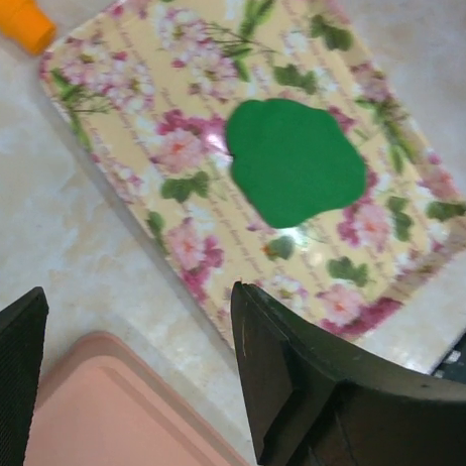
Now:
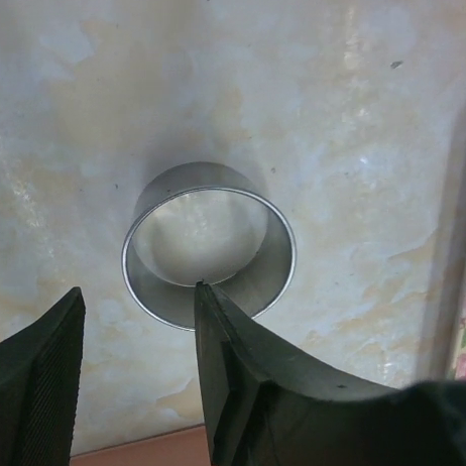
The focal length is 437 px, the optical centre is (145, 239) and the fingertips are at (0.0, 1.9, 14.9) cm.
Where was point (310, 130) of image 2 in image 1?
out of view
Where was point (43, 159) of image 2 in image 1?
out of view
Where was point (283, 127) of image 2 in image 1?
out of view
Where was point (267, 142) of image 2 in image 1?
out of view
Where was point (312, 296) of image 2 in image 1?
[28, 243]
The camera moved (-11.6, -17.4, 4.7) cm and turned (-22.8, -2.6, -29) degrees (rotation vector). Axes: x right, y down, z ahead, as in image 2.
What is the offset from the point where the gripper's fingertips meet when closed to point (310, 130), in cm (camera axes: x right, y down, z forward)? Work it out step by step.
Match in image 1: out of view, so can't triangulate
Estimated depth ~ 18.9 cm
Right of the camera = (x - centre x) * depth / focal length = (310 - 145) * 18.9 / 437 = 7.1 cm
Down from the camera = (y - centre y) * depth / focal length = (130 - 239) * 18.9 / 437 = -4.7 cm
Offset = (right, down, depth) - fingertips = (7.1, -4.7, 18.9) - (0.0, 1.9, 14.9) = (7.1, -6.6, 4.0) cm
Between the fingers? no
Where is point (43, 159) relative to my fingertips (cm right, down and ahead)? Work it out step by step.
Match in image 1: out of view, so can't triangulate
Estimated depth ~ 19.4 cm
Right of the camera = (x - centre x) * depth / focal length = (43 - 145) * 19.4 / 437 = -4.5 cm
Down from the camera = (y - centre y) * depth / focal length = (159 - 239) * 19.4 / 437 = -3.6 cm
Offset = (right, down, depth) - fingertips = (-4.5, -3.6, 19.4) - (0.0, 1.9, 14.9) = (-4.5, -5.5, 4.5) cm
Between the fingers? no
